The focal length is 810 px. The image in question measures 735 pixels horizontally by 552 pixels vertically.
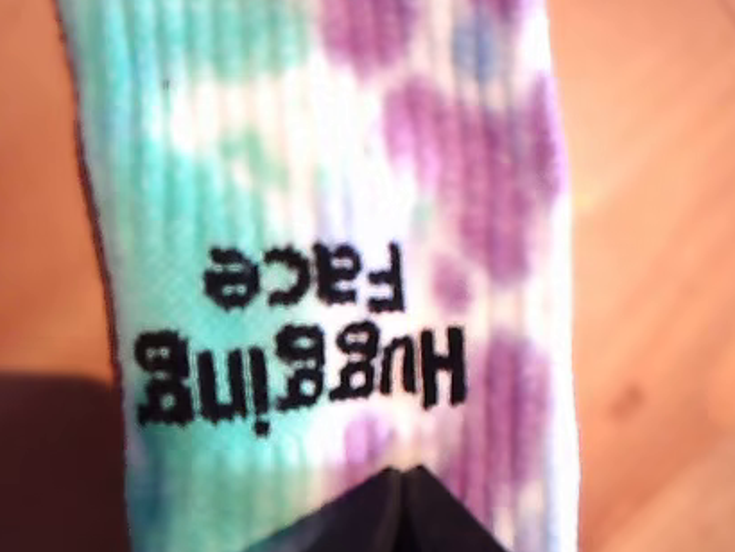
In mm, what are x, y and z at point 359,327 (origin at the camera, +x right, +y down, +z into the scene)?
(-1, 8, 127)

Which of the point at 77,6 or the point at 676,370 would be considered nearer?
the point at 77,6

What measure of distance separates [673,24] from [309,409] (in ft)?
0.30

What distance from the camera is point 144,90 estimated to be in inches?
4.93

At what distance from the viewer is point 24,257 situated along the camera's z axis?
127 mm

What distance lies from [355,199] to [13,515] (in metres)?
0.07

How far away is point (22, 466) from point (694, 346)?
0.12 metres

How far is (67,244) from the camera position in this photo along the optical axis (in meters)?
0.13

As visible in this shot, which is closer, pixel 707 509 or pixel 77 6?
pixel 77 6

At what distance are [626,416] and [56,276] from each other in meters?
0.10

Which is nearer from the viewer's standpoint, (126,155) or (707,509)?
(126,155)

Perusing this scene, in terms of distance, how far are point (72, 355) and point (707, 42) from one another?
0.12 metres

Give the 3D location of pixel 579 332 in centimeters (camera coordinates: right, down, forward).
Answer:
(3.8, 1.0, 14.2)

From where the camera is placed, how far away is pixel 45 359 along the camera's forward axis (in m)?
0.13

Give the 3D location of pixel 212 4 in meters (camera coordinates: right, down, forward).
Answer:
(-0.024, -0.041, 0.127)

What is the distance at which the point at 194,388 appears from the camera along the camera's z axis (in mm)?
122

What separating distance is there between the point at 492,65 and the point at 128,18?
57mm

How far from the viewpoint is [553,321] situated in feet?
0.44

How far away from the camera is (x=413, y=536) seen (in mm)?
109

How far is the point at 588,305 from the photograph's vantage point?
0.14 metres

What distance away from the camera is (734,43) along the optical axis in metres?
0.15
